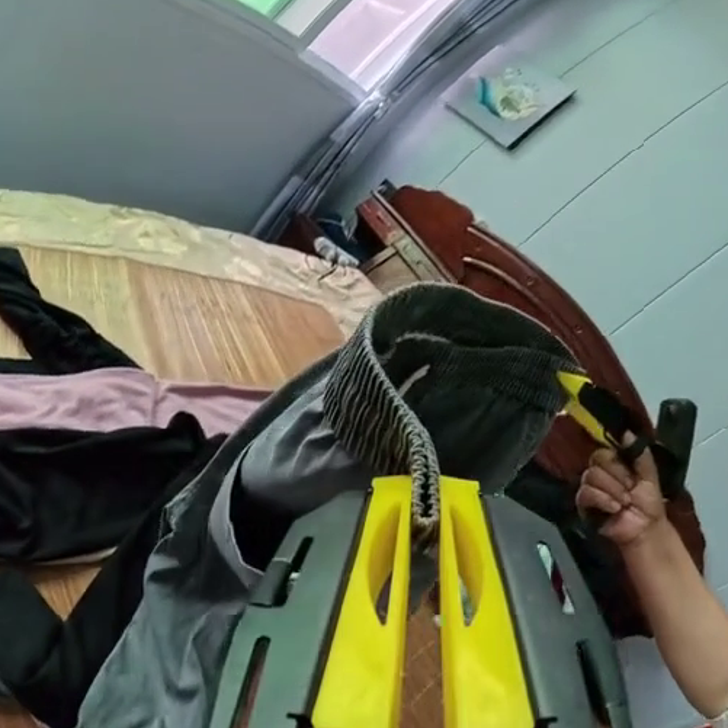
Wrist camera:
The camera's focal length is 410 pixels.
In camera coordinates, the point at column 609, row 329 has a depth of 179.8 cm.
The point at column 150, row 284 appears at a camera distance of 112.7 cm.
Checking the point at column 526, row 494 against the point at column 420, row 234, the one with less depth is the point at column 526, row 494.
